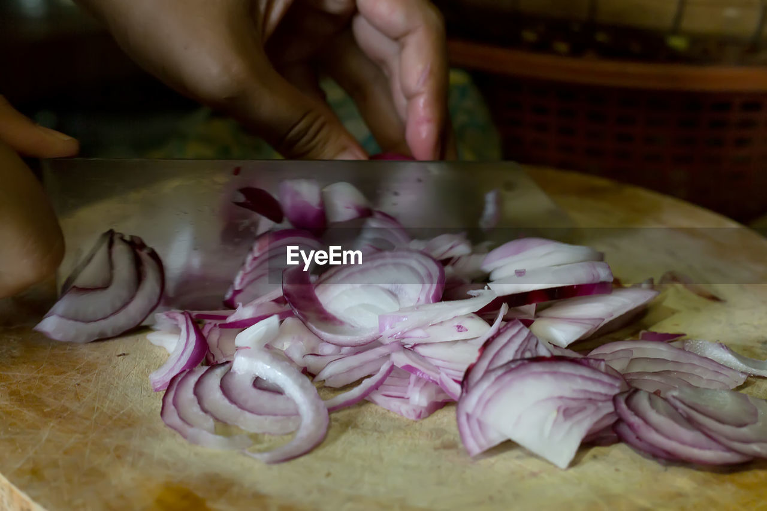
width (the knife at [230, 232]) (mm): 54
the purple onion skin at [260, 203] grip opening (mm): 8
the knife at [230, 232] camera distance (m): 0.327
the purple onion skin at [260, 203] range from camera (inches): 12.9
